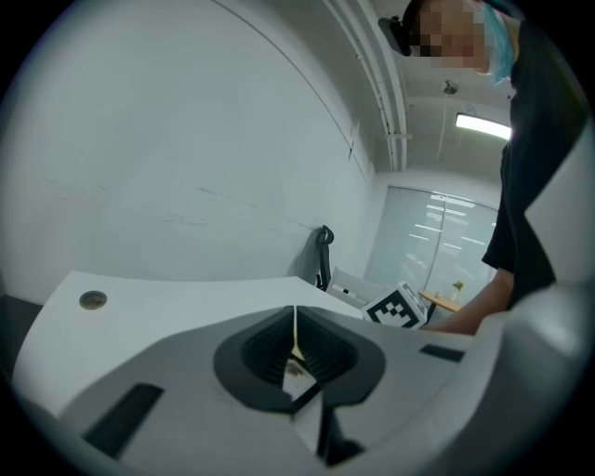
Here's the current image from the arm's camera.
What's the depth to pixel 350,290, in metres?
0.808 metres
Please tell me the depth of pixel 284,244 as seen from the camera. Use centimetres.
100.7 centimetres
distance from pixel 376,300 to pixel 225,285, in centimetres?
43.1 centimetres
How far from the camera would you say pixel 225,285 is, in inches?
16.4 inches
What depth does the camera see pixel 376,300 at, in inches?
6.5 inches
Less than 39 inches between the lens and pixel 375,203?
No
